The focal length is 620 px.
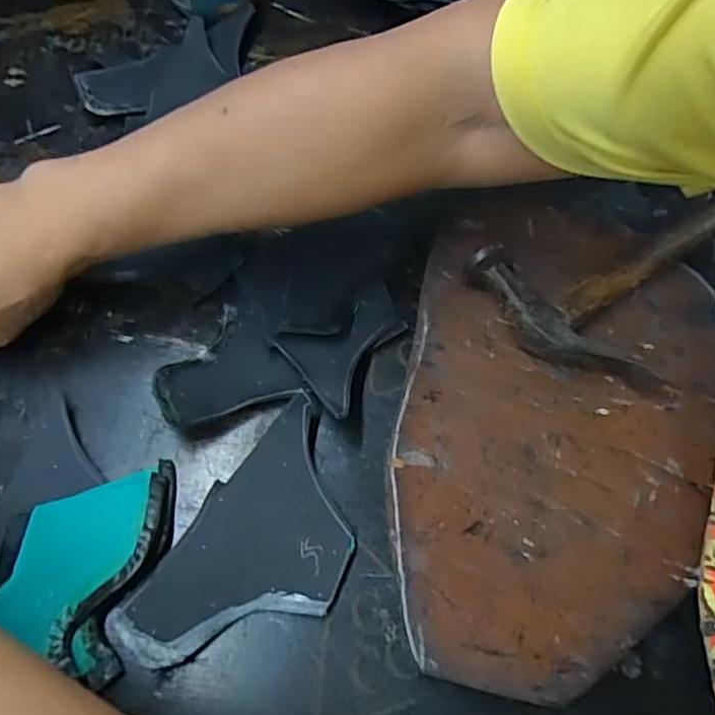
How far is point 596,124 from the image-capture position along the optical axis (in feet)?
0.811

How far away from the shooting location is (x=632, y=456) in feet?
1.047

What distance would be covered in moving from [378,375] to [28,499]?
0.196m

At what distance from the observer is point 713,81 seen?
213 millimetres

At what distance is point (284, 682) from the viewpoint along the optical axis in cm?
28.7

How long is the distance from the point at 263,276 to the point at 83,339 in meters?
0.112

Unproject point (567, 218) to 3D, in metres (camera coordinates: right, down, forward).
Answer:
(0.130, -0.086, 0.382)

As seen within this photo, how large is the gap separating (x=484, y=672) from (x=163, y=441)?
0.196 meters

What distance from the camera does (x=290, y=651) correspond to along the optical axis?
0.292 m

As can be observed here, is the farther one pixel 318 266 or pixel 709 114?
pixel 318 266

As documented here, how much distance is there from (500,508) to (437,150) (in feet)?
0.578

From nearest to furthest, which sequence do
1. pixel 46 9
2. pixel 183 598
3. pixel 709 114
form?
pixel 709 114 → pixel 183 598 → pixel 46 9

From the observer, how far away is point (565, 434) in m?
0.323

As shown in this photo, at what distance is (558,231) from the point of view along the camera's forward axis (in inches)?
14.92

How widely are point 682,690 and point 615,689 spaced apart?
31 mm

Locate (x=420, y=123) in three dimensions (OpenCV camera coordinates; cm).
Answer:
(2.8, -10.6, 27.9)

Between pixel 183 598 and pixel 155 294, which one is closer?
pixel 183 598

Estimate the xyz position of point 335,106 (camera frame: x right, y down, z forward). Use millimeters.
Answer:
(-10, -113, 275)

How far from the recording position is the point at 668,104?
0.226 metres

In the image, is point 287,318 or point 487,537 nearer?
point 487,537

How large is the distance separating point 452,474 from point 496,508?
0.026m

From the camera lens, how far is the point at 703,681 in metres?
0.293

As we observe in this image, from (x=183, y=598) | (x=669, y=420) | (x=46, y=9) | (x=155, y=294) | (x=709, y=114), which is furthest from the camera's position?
(x=46, y=9)
